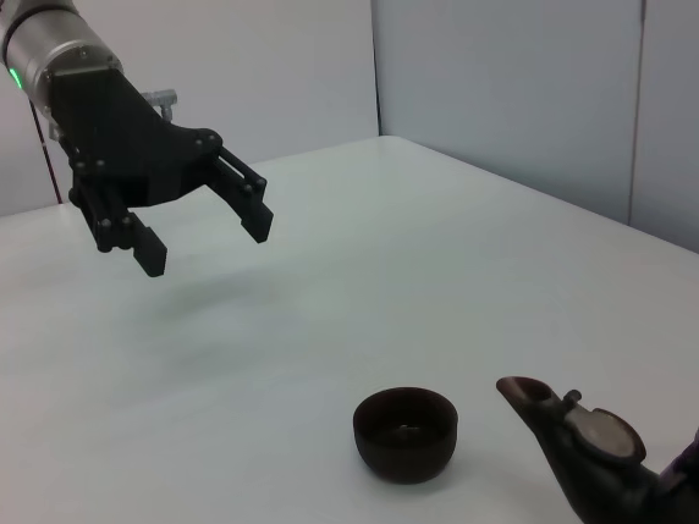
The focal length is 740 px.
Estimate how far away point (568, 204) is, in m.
0.658
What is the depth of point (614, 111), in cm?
60.2
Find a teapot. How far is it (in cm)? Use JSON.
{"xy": [640, 512], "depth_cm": 24.8}
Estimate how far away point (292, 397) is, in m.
0.431
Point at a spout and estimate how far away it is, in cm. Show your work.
Pixel: (607, 487)
Endpoints: (553, 470), (627, 424)
Span in pixels = √((627 - 553)² + (470 - 424)²) = 87 px
Real span ≈ 3.1 cm
Distance from the camera = focal length · real span / span in pixels = 740 · 3.1 / 87 = 26.4 cm
